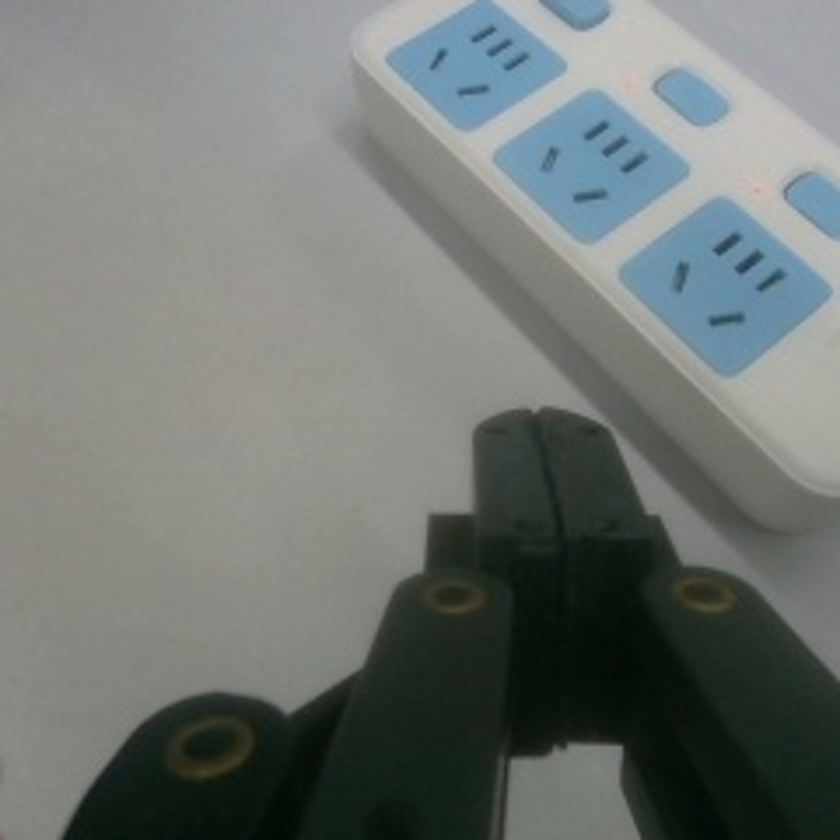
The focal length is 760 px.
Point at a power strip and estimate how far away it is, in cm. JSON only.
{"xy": [799, 323], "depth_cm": 15.9}
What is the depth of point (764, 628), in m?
0.07
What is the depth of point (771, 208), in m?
0.17
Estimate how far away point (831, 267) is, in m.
0.16
